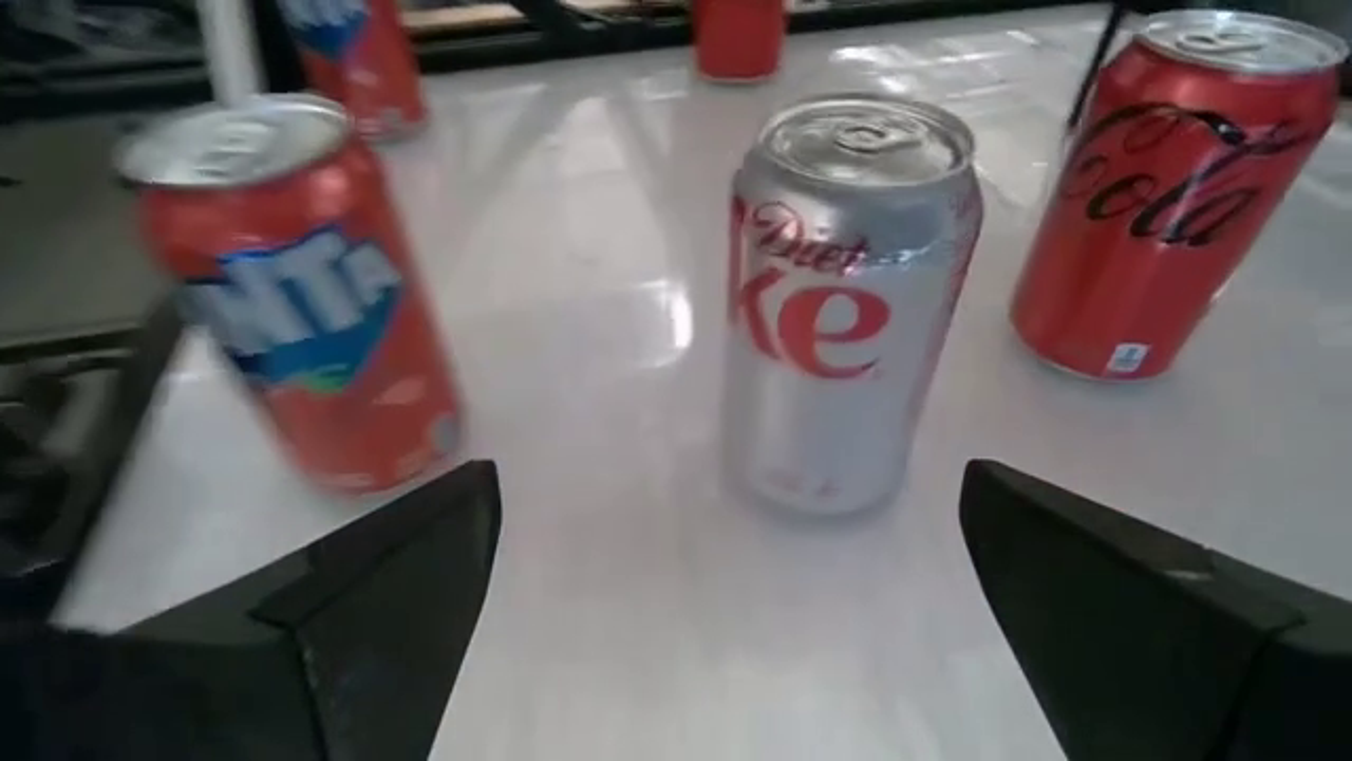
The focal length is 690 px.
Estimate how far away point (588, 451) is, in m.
0.260
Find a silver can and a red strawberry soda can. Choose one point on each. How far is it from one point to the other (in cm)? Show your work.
Silver can: pixel (856, 191), depth ≈ 16.1 cm
Red strawberry soda can: pixel (349, 34), depth ≈ 41.0 cm
Gap across the image ≈ 28.8 cm
Depth gap = 41.0 - 16.1 = 24.9 cm
Distance = sqrt(gap across the image^2 + depth gap^2) = sqrt(28.8^2 + 24.9^2) = 38.1 cm
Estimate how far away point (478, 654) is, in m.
0.204
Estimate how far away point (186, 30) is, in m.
0.538
